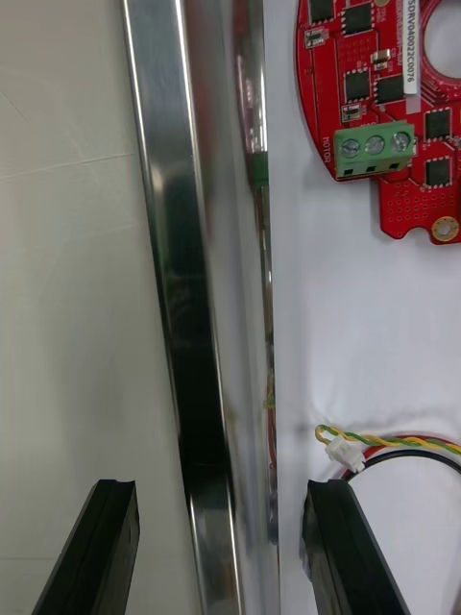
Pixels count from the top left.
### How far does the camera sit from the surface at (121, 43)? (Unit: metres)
around 0.091 m

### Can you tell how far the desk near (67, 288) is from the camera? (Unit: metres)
around 0.109 m

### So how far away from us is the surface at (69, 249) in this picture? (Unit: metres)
around 0.106 m

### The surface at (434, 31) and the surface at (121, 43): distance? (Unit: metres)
around 0.073 m

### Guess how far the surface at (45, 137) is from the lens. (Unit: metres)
around 0.098 m

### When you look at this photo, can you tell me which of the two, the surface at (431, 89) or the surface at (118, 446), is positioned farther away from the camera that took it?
the surface at (118, 446)

